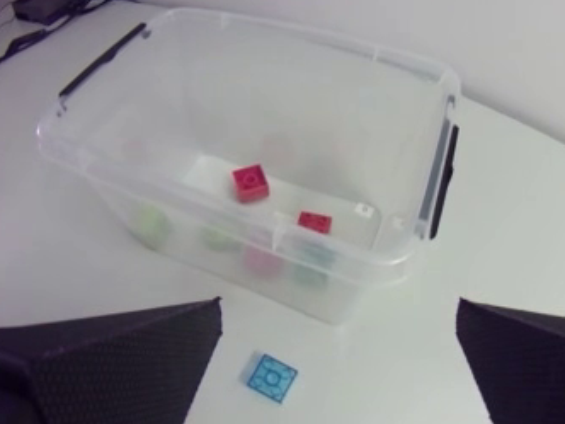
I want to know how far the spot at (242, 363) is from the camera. approximately 321 mm
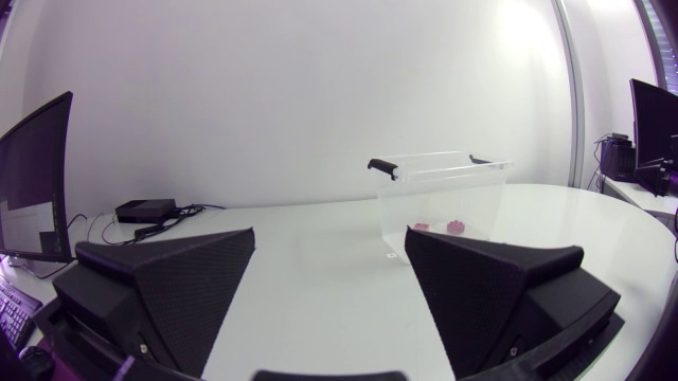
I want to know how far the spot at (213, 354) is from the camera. approximately 212 mm
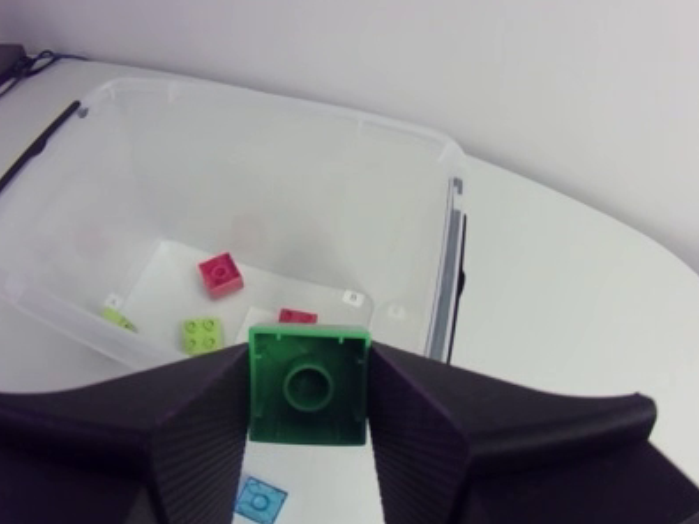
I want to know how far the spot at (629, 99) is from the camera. approximately 365 mm
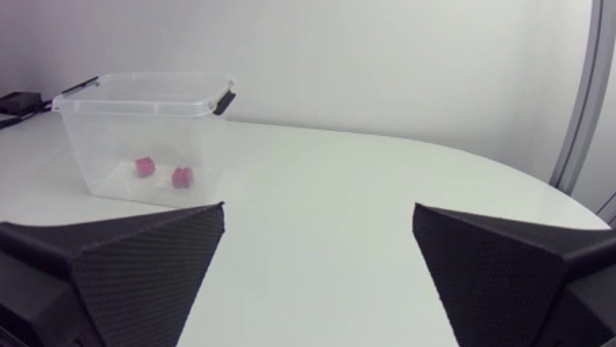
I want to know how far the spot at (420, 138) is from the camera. approximately 784 mm
